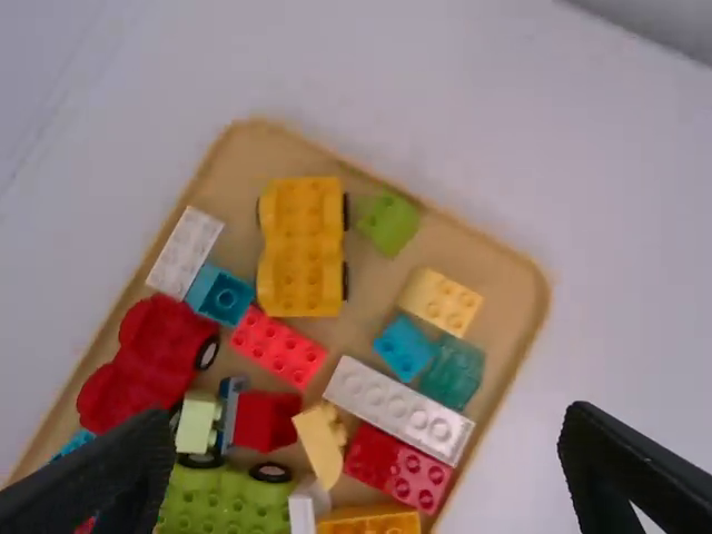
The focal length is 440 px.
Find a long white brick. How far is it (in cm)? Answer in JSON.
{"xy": [399, 408], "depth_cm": 29.1}
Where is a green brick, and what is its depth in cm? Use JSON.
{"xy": [388, 220], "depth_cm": 29.7}
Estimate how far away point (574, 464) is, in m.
0.089
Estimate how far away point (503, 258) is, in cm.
31.5
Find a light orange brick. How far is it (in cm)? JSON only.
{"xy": [442, 302], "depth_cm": 29.4}
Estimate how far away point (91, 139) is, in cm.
35.4
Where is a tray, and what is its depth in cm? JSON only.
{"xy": [522, 292], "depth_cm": 31.0}
